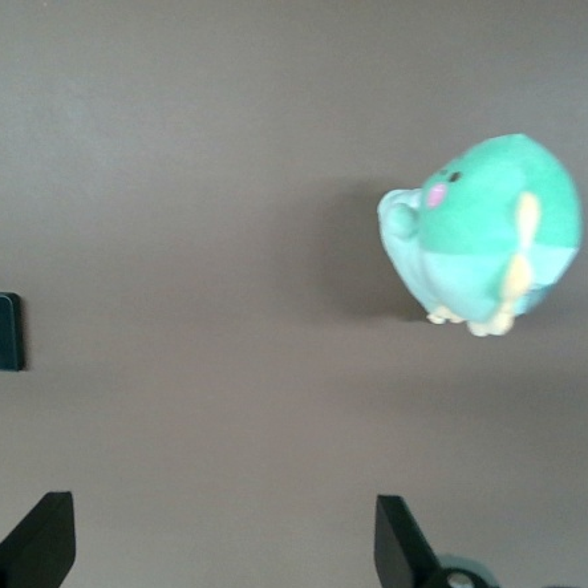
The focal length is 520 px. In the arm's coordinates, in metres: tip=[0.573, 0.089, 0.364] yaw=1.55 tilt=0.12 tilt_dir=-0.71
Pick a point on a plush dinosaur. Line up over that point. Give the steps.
Plush dinosaur: pixel (485, 231)
Where the gripper would land: (277, 304)
Offset right in the image ≈ 0.140 m
Offset up in the image ≈ 0.079 m
Image right, in the arm's axes = (cos(yaw), sin(yaw)) = (cos(1.55), sin(1.55)) = (0.021, 1.000)
Image up, in the arm's axes = (-sin(yaw), cos(yaw)) = (-1.000, 0.021)
Move = offset right · image right + offset up · image up = 0.140 · (0.021, 1.000) + 0.079 · (-1.000, 0.021) = (-0.076, 0.142) m
New position = tip + move = (0.573, 0.089) + (-0.076, 0.142) = (0.497, 0.231) m
Distance to move = √((-0.076)² + 0.142²) = 0.161 m
Lined up to begin with (within 0.02 m)? 0.161 ≥ 0.02, so no
